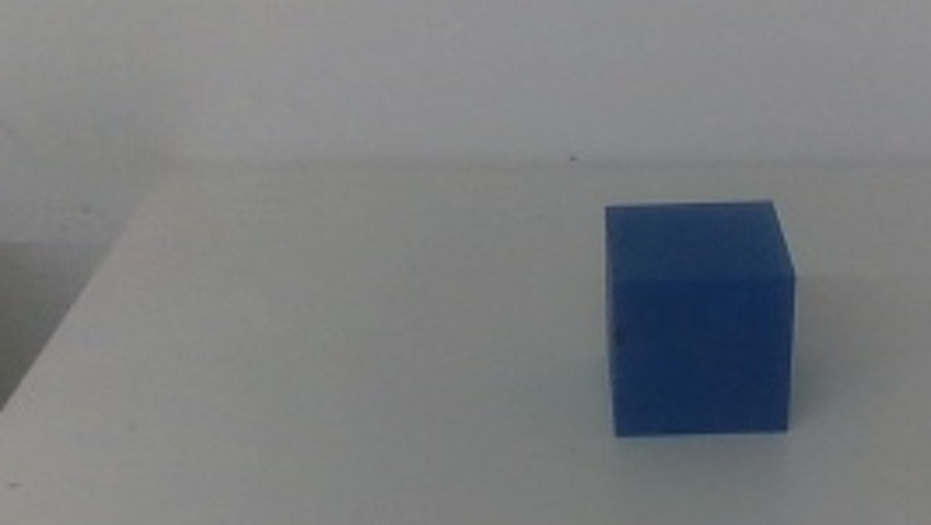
[request] need width of the blue cube
[reply] Close to 50 millimeters.
[request] If I'm looking through this camera, how far away is the blue cube?
[reply] Maybe 438 millimeters.
